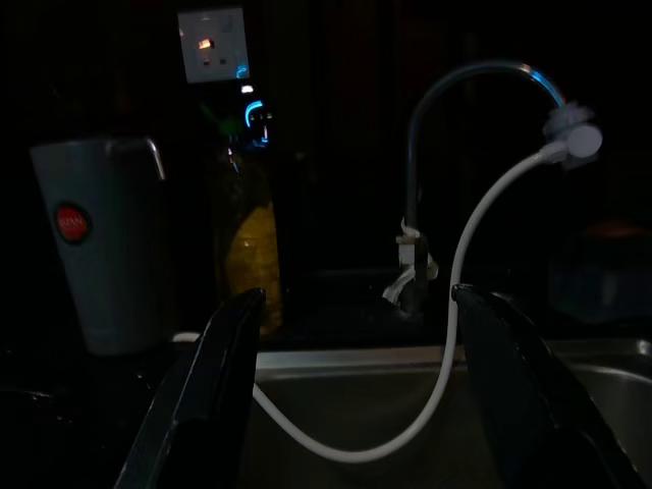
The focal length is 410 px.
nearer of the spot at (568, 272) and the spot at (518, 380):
the spot at (518, 380)
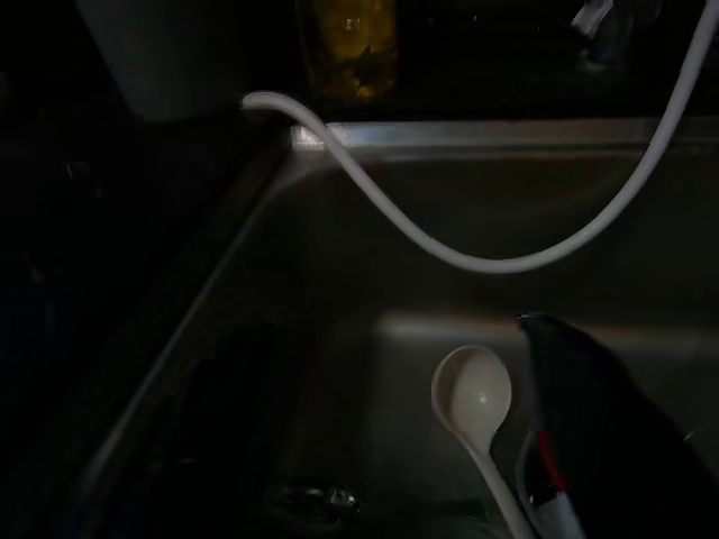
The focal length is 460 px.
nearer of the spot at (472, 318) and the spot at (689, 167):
the spot at (689, 167)
